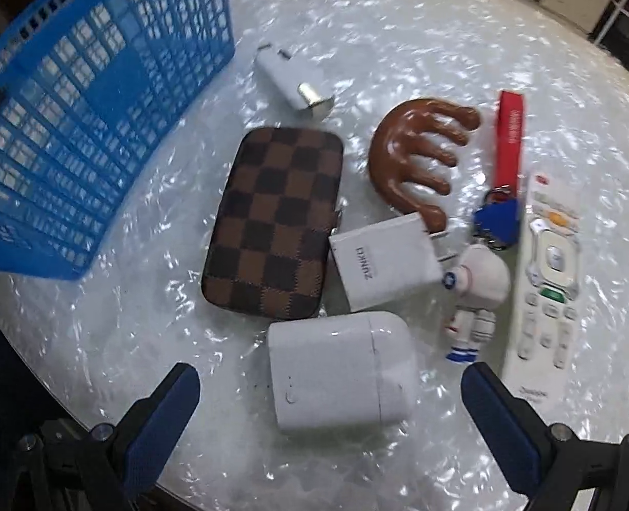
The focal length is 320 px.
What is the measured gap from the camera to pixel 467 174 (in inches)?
7.29

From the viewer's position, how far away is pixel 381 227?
15.3cm

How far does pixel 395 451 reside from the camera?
13.9 cm

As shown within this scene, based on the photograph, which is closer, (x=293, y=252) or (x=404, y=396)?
(x=404, y=396)

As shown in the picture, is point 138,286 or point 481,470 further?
point 138,286

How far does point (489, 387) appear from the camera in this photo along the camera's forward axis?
8.3cm

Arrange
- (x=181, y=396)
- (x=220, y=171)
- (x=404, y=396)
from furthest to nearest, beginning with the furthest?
(x=220, y=171), (x=404, y=396), (x=181, y=396)

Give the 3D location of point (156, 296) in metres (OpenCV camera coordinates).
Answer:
(-0.095, 0.023, 0.173)

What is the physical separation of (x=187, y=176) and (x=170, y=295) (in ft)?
0.261

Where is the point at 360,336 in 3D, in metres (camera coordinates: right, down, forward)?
(0.020, 0.035, 0.131)

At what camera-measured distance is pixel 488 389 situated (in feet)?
0.272

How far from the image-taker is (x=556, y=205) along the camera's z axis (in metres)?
0.157

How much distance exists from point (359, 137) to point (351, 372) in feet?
0.475

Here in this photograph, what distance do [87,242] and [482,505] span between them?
298 millimetres

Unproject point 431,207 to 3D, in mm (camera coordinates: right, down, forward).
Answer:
(62, -26, 161)

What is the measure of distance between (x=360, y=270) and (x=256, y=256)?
52 mm

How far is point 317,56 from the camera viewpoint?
22.3cm

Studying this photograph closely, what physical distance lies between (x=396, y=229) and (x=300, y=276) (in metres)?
0.052

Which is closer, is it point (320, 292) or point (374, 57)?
point (320, 292)

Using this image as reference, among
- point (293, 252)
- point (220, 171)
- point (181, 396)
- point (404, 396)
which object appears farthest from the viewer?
point (220, 171)

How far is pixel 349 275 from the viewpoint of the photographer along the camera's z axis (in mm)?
148

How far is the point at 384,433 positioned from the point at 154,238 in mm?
178

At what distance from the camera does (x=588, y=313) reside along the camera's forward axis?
15.1cm
